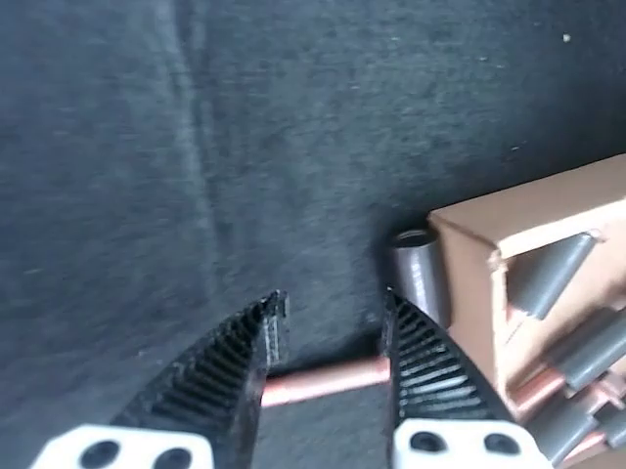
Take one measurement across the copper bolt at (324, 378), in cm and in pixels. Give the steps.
Physical span ≈ 1.0 cm
Edge pixels: (322, 368), (328, 393)
Apparent span = √((328 − 322)² + (393 − 368)²) = 26 px
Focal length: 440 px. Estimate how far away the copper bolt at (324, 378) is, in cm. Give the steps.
Depth = focal length × physical span / apparent span = 440 × 1.0 / 26 = 16.9 cm
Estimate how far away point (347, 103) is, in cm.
16.1
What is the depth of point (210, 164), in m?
0.15
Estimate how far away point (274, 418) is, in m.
0.19
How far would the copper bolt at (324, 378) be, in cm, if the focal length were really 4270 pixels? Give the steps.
Depth = focal length × physical span / apparent span = 4270 × 1.0 / 26 = 164.2 cm
